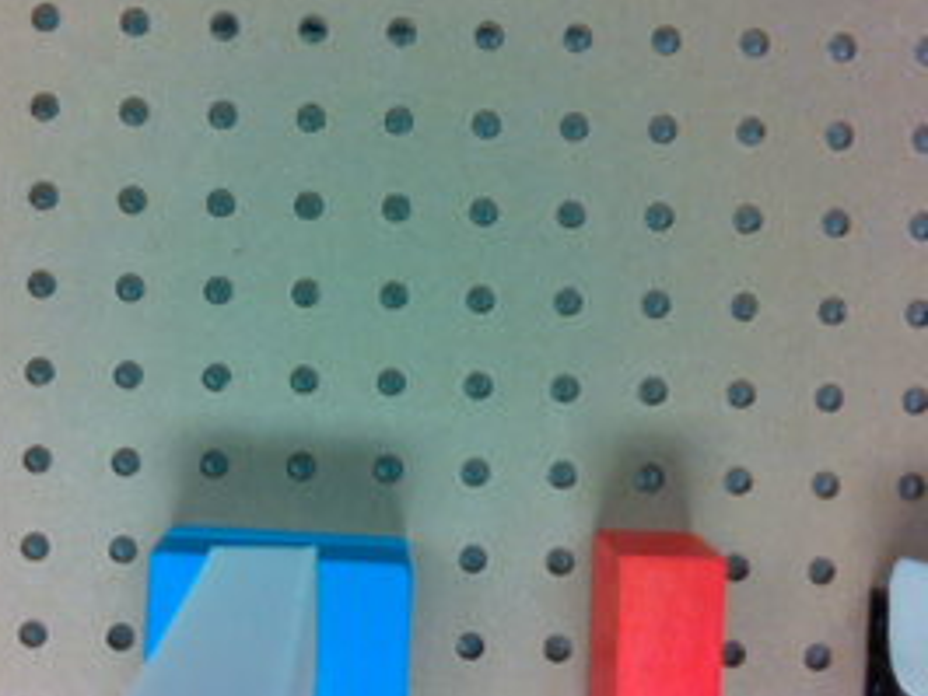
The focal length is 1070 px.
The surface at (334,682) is 0.03 m above the work surface.
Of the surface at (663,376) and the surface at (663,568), the surface at (663,568) is higher.
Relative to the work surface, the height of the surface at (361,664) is 0.03 m.
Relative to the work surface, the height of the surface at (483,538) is 0.00 m.
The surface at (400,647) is 0.03 m above the work surface.
